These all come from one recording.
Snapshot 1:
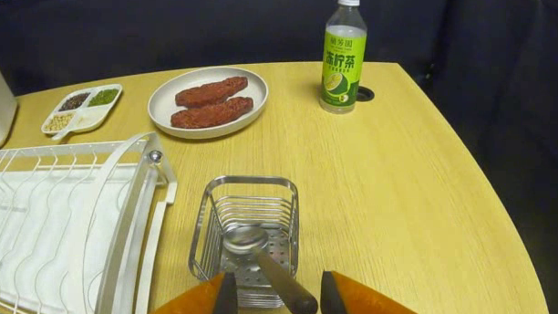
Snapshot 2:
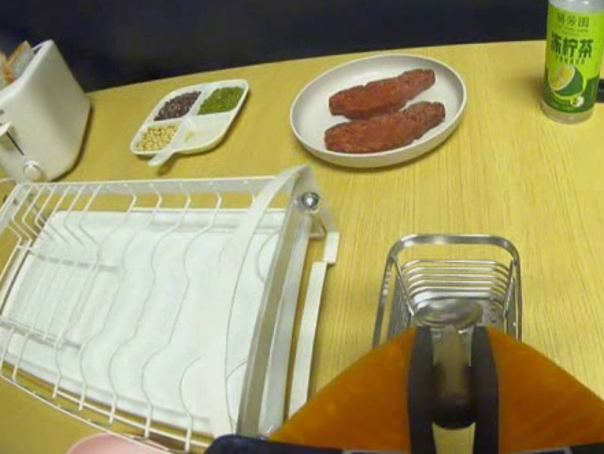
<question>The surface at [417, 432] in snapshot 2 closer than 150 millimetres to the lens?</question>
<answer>Yes.</answer>
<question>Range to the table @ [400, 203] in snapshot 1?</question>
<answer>319 millimetres.</answer>
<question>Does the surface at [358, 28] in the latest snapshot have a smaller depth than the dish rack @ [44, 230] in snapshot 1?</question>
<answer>No.</answer>
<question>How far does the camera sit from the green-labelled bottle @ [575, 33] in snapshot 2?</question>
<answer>304 millimetres.</answer>
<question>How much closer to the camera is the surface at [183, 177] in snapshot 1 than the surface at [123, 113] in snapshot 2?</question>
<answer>310 millimetres.</answer>
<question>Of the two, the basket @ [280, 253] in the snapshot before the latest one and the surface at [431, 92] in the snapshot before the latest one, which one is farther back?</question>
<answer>The surface at [431, 92] in the snapshot before the latest one.</answer>
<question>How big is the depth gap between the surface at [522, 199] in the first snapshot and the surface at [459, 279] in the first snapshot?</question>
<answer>371 millimetres.</answer>
